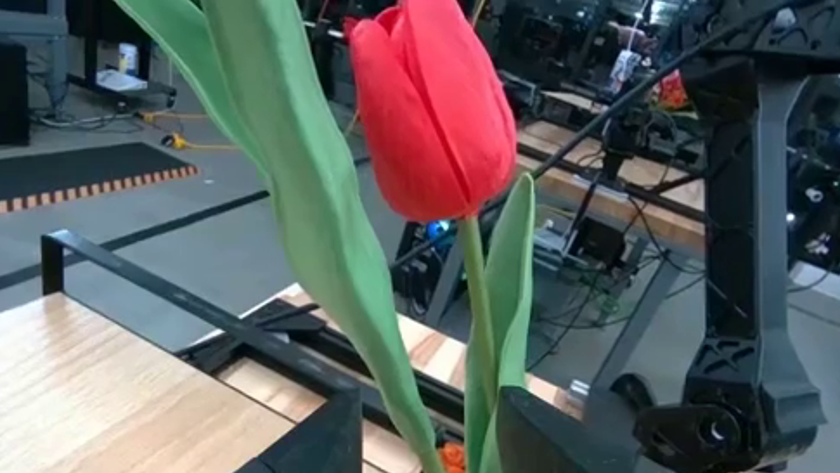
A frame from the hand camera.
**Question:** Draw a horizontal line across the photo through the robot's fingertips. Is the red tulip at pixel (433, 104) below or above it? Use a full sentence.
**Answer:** In the photo, the red tulip at pixel (433, 104) is above the robot's fingertips.

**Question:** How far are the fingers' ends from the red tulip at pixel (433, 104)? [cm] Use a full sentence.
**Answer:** The red tulip at pixel (433, 104) is located 5.8 centimeters from the end effector's fingertips.

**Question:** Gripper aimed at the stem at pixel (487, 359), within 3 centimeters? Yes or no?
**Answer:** Yes

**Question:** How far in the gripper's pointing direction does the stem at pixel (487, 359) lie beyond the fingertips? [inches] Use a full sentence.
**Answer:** Ignoring sideways offset, the stem at pixel (487, 359) is ahead of the fingertips along the tool axis by 0.9 inches.

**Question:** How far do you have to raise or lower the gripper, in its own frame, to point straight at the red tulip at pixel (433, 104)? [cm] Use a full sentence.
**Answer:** The TCP, moving up or down in the gripper frame to center on the red tulip at pixel (433, 104), needs to go 5.7 centimeters up.

